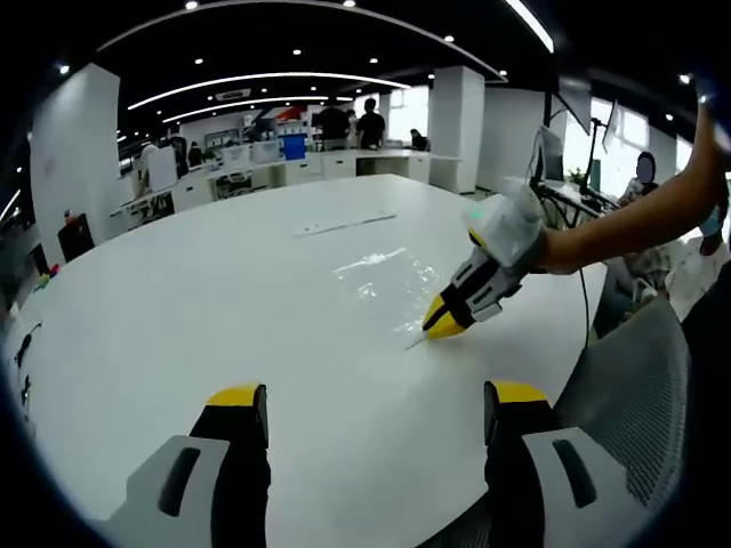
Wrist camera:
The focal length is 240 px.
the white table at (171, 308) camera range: 31.4 cm
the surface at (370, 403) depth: 22.5 cm
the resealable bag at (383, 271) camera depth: 43.8 cm
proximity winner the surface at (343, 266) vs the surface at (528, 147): The surface at (343, 266)
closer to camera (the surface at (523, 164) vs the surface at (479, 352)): The surface at (479, 352)
